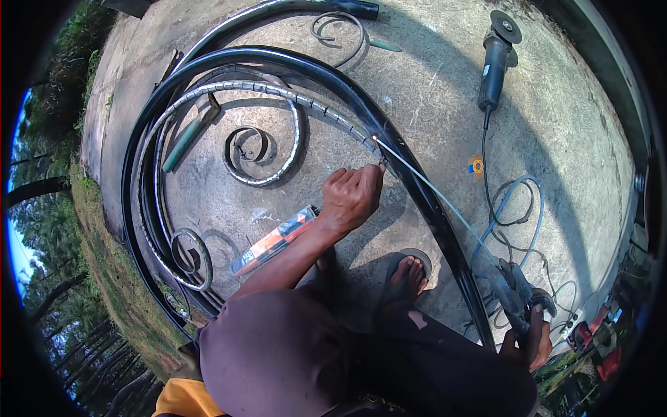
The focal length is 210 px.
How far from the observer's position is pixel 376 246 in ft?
1.595

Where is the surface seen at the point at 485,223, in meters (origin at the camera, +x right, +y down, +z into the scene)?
(0.378, 0.047, 0.446)

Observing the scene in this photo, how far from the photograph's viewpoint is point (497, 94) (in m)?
0.325

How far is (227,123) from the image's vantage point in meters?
0.458

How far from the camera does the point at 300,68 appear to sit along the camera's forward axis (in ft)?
1.073

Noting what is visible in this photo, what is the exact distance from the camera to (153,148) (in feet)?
1.568

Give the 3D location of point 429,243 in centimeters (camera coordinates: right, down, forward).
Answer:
(22.2, 9.3, 47.3)

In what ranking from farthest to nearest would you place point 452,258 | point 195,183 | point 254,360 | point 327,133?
point 195,183, point 327,133, point 452,258, point 254,360

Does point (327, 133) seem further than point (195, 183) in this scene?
No

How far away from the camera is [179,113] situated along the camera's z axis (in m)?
0.465

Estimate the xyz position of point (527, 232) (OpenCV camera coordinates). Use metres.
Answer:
(0.573, 0.082, 0.443)

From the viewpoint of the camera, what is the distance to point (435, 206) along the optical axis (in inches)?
13.94

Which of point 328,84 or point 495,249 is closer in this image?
point 328,84

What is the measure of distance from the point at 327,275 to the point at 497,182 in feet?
1.583

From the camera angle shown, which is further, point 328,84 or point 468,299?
point 468,299

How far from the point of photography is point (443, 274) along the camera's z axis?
491 mm

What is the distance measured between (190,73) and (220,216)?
389 millimetres

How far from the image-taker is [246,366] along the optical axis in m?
0.088

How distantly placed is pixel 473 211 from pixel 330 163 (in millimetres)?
364

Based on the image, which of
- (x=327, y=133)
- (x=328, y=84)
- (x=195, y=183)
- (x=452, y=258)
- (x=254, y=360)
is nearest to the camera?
(x=254, y=360)

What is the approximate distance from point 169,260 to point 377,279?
2.193 feet

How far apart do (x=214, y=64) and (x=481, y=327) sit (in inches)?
37.30

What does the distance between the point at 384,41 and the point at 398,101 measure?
154 mm
